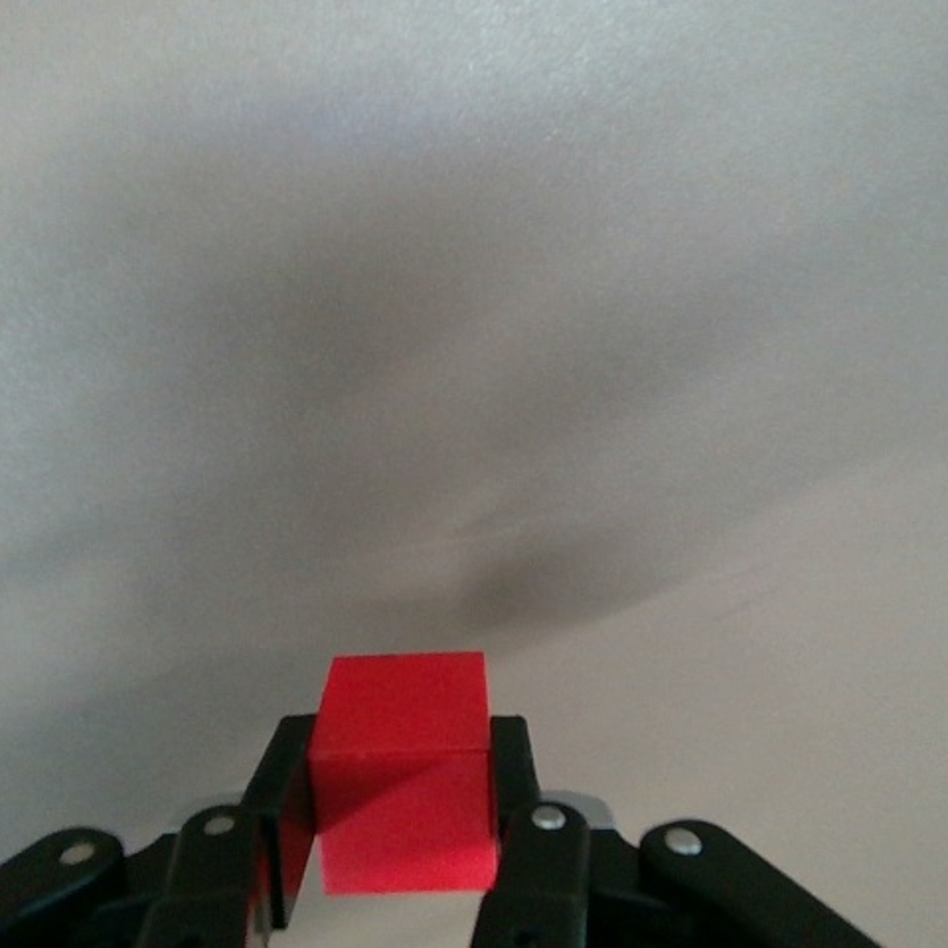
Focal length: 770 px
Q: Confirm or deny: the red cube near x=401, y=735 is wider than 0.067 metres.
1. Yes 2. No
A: 2. No
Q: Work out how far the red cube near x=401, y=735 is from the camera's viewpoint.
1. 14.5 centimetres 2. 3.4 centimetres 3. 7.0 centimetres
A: 1. 14.5 centimetres
